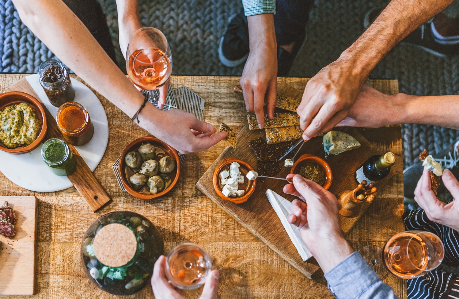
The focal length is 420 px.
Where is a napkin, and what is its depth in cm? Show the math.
Pixel: (288, 228)
Opposite edges: (270, 189), (307, 259)
Size in the image = √((307 − 270)² + (259 − 189)²) = 79 px
Real size ≈ 17.8 cm
Depth = focal length × real size ÷ size in the image = 420 × 17.8 ÷ 79 = 94.6 cm
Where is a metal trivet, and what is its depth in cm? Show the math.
Pixel: (174, 102)
Opposite edges: (117, 180), (193, 92)
Size in the image = √((193 − 117)² + (180 − 92)²) = 116 px
Real size ≈ 27.9 cm
Depth = focal length × real size ÷ size in the image = 420 × 27.9 ÷ 116 = 101.0 cm
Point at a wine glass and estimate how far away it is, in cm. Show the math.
Pixel: (406, 254)
Opposite edges: (365, 259), (444, 250)
Size in the image = √((444 − 365)² + (259 − 250)²) = 80 px
Real size ≈ 17.3 cm
Depth = focal length × real size ÷ size in the image = 420 × 17.3 ÷ 80 = 90.8 cm
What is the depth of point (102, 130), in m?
0.979
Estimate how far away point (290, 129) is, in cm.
99.0
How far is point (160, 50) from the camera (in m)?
0.850
